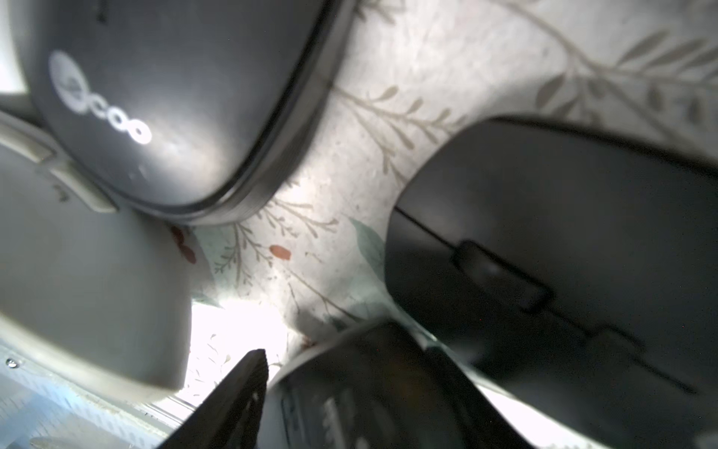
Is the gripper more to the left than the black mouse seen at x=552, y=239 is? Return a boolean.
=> true
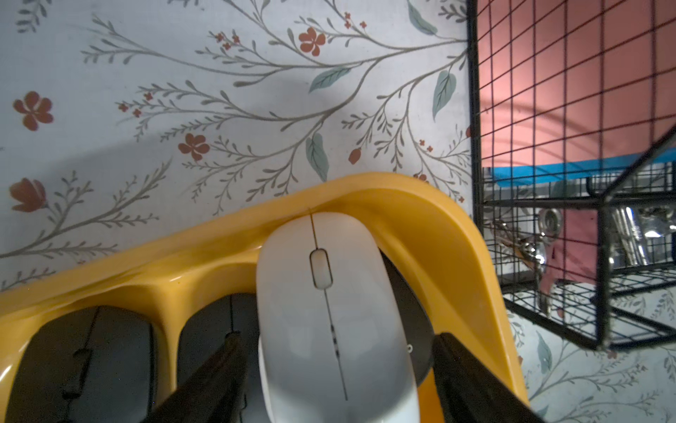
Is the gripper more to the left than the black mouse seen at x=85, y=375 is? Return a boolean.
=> false
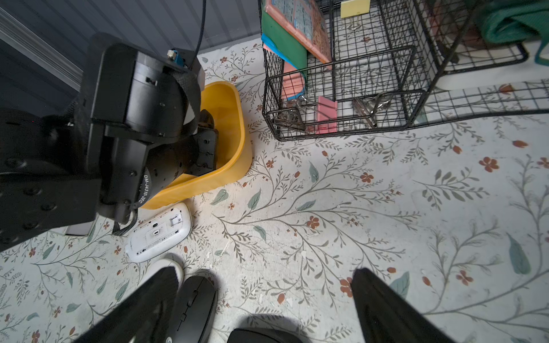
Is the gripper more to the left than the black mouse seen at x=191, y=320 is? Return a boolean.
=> false
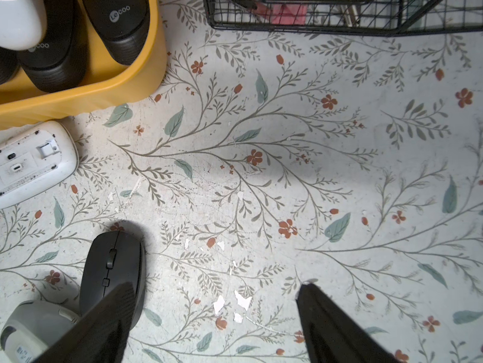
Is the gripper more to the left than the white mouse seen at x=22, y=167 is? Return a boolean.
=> false
